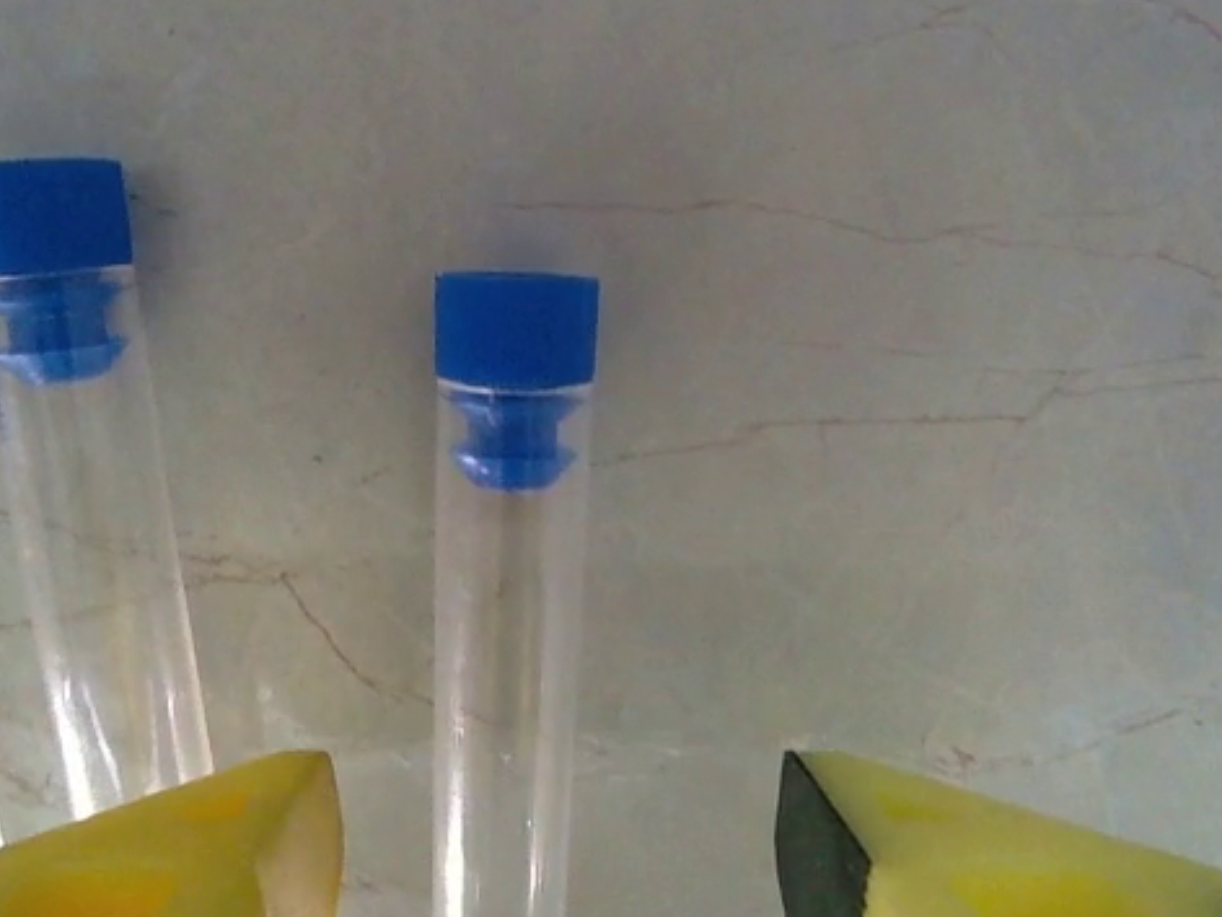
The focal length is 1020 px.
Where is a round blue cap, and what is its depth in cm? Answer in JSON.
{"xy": [24, 216], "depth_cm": 9.3}
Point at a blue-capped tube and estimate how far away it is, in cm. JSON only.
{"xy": [513, 332], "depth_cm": 9.8}
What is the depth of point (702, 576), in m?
0.110
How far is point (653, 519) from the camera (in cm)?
10.9
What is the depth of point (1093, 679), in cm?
11.2
